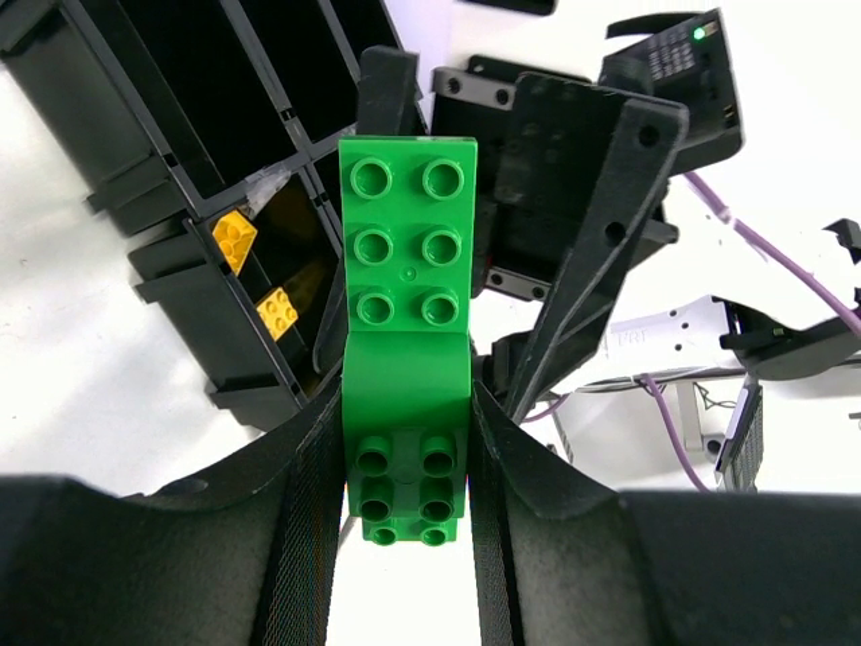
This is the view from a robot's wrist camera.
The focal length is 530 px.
Is the green lego @ 408,189 small enough across to fit a 50 mm opening?

Yes

Which is nearer in depth, the yellow brick @ 276,310 or the green lego @ 408,189?

The green lego

What's your best estimate of how long the green lego @ 408,189 is?

103 mm

